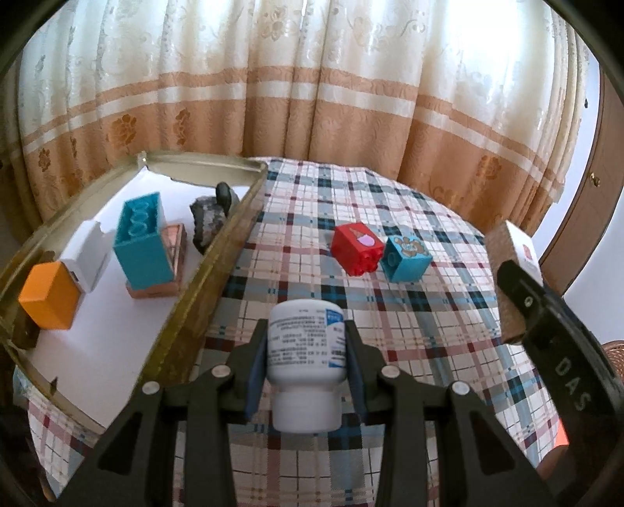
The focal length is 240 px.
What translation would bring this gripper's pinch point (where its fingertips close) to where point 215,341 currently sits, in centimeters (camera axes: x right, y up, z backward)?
(-6.2, -1.7, -2.1)

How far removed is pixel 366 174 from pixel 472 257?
0.719ft

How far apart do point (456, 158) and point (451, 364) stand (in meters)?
0.539

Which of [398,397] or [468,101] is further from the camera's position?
[468,101]

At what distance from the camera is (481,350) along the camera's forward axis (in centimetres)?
16.2

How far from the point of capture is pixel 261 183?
0.752ft

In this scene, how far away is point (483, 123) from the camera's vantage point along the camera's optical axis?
0.373 meters

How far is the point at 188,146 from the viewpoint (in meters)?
0.415

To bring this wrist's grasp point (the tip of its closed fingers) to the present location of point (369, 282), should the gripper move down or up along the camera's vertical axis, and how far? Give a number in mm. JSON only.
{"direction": "up", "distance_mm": 21}

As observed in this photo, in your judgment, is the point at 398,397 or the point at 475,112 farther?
the point at 475,112

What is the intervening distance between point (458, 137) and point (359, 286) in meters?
0.517

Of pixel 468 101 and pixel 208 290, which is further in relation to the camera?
pixel 468 101

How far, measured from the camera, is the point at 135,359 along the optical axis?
4.58 inches

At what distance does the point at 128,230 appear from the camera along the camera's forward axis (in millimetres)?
123

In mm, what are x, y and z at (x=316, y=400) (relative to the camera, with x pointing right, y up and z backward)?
(5, -53, -84)

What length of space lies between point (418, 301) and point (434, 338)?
40mm

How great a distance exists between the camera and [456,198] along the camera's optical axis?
1.768 ft

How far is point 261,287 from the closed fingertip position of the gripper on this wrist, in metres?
0.074

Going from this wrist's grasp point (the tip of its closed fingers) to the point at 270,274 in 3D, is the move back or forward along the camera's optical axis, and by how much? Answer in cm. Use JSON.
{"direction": "forward", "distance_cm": 7.4}

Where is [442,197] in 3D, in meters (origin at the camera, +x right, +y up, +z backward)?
(0.372, 0.187, -0.551)

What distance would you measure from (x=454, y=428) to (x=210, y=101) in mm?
576

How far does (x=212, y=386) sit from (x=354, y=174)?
0.378 metres

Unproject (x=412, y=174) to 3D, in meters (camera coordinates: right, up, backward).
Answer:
(0.237, 0.203, -0.460)

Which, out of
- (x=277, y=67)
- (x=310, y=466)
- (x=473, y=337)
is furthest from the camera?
(x=277, y=67)

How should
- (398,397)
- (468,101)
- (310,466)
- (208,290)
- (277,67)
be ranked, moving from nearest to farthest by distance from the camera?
(398,397) < (310,466) < (208,290) < (277,67) < (468,101)

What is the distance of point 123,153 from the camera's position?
40.2cm

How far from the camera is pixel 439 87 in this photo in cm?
31.5
